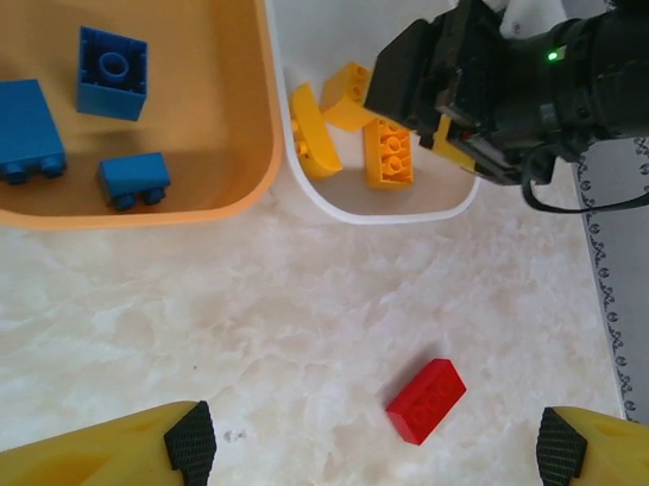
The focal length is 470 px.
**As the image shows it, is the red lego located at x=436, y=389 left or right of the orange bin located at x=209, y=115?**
right

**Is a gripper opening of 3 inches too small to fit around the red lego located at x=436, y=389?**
No

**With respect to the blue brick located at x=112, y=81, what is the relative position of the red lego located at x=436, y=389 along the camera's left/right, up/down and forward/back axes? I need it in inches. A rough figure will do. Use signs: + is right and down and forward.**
[7, 8, 5]

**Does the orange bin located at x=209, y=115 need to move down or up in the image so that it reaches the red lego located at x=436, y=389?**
down

